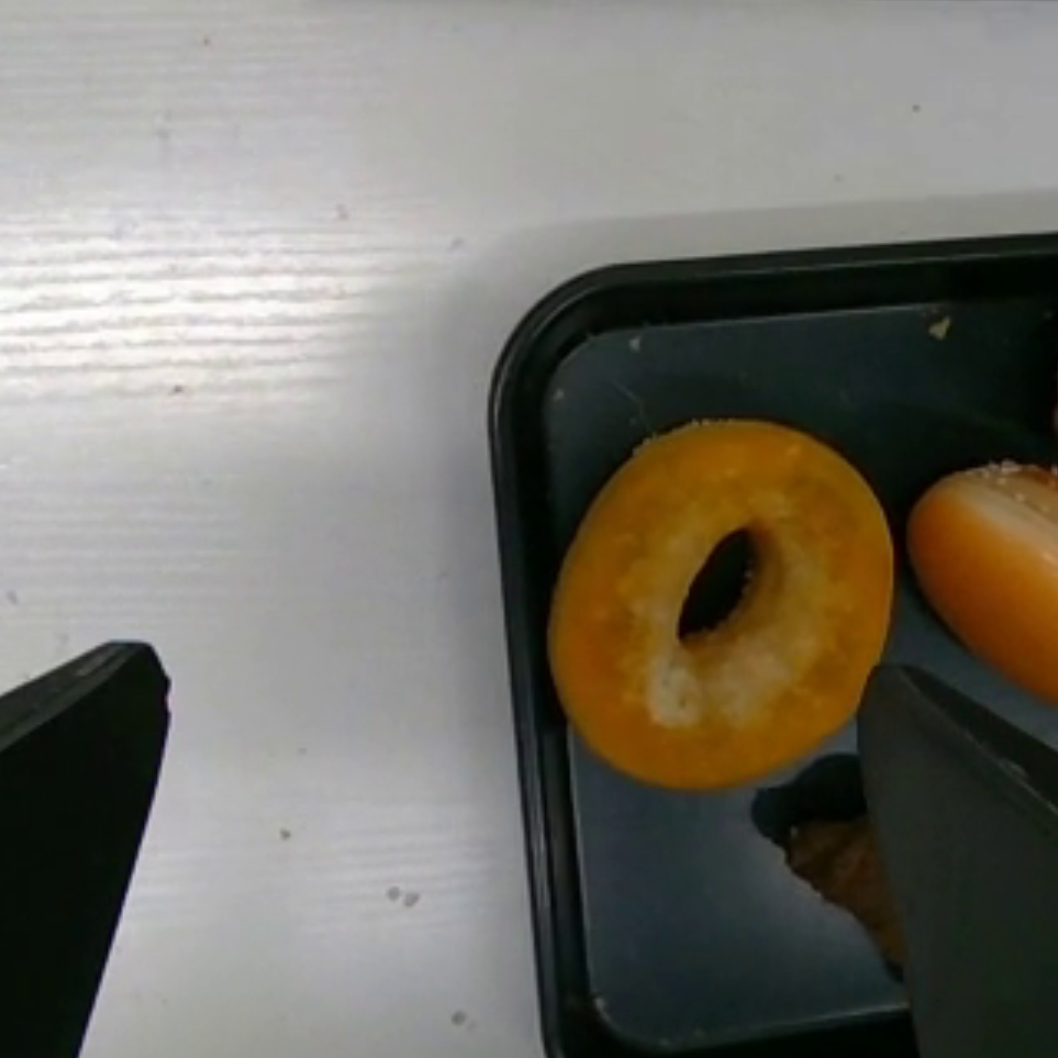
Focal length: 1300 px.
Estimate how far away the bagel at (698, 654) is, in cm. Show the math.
True span ≈ 9.5 cm
Opposite edges: (638, 776), (806, 440)
Span in the image = √((806 - 638)² + (776 - 440)²) = 376 px
Depth = focal length · true span / span in the image = 1300 · 9.5 / 376 = 32.8 cm
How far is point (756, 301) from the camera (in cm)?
34.2
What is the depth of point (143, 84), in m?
0.322
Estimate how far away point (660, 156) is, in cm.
34.1
